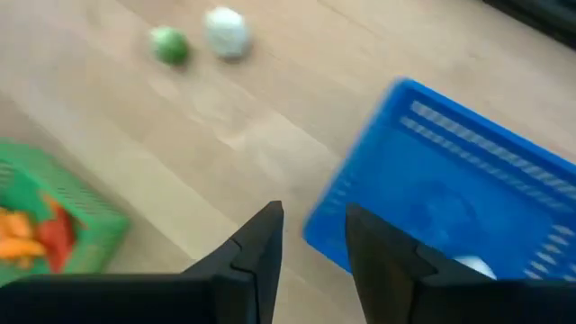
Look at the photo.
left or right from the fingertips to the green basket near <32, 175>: left
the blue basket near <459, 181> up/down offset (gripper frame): 29 millimeters down
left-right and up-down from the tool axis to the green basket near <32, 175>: 203 millimeters to the left; 28 millimeters down
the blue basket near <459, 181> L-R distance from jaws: 110 millimeters to the right
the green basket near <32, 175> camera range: 216 millimeters
